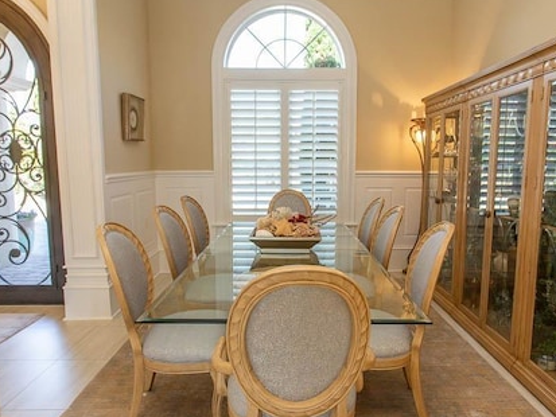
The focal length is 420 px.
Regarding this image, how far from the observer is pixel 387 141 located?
4726 mm

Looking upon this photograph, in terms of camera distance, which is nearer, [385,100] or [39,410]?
[39,410]

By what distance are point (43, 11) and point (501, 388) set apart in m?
4.19

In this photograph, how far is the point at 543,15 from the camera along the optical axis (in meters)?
2.97

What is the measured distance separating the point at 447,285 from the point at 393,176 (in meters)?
1.54

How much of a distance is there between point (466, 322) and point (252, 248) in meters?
1.75

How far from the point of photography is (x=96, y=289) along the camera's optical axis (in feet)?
11.6

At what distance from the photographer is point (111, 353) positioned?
2.91 meters

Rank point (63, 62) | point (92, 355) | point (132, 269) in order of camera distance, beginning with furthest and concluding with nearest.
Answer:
point (63, 62)
point (92, 355)
point (132, 269)

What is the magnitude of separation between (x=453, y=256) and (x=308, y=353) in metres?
2.52

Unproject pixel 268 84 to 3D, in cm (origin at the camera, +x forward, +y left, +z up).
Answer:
(472, 10, 138)

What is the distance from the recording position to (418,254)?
2.19 m

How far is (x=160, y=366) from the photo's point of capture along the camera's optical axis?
6.50 feet

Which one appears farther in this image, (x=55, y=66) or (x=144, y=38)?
(x=144, y=38)

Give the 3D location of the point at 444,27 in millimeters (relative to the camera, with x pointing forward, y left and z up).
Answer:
(4595, -1843, 1990)

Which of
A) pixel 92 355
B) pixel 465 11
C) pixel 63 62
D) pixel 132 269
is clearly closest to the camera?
pixel 132 269

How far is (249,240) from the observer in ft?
9.56

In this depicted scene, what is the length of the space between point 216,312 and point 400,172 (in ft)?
11.7

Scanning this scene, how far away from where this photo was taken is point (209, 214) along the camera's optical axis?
490 cm

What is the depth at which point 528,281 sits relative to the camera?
2.36 metres

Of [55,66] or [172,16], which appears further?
[172,16]

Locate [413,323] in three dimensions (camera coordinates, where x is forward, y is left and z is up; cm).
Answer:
(165, -54, -46)

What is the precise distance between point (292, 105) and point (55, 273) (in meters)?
2.90
